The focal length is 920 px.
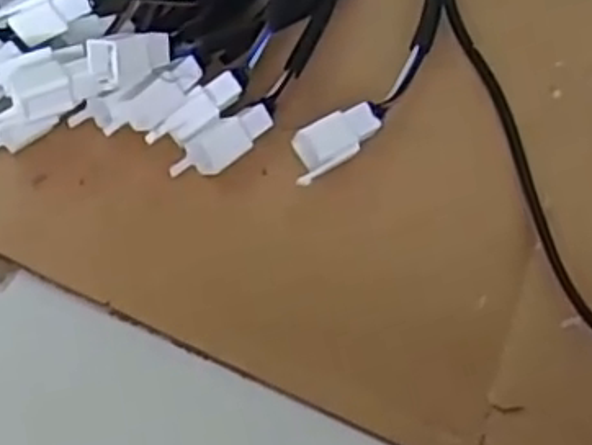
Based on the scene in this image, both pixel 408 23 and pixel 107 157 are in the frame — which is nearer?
pixel 107 157

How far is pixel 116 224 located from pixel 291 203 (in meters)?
0.061

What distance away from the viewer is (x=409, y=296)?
1.024 ft

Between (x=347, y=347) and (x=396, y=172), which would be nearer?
(x=347, y=347)

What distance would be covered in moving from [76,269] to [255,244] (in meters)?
0.061

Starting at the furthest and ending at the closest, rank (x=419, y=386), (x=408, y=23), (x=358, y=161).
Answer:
(x=408, y=23) → (x=358, y=161) → (x=419, y=386)

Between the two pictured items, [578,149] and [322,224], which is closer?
[322,224]

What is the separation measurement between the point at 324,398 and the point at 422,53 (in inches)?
5.66

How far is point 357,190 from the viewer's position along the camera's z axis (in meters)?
0.327

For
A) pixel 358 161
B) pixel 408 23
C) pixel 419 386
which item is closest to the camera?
pixel 419 386

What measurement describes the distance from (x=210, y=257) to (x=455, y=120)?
0.361 feet

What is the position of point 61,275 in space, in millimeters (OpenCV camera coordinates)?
(-78, 18, 304)

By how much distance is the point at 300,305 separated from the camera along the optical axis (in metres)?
0.304

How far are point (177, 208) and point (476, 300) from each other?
106mm

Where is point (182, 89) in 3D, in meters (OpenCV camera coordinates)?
(-0.040, -0.047, 0.318)

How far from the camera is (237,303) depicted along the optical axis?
304 millimetres

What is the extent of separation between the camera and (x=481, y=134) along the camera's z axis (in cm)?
34.9

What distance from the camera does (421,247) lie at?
32.2cm

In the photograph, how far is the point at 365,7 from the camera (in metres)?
0.375

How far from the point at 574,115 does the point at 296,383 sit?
15.7cm

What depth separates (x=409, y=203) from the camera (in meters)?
0.329

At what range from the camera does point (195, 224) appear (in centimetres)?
31.5

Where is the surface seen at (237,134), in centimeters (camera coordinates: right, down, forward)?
(-2.1, -3.1, 32.3)
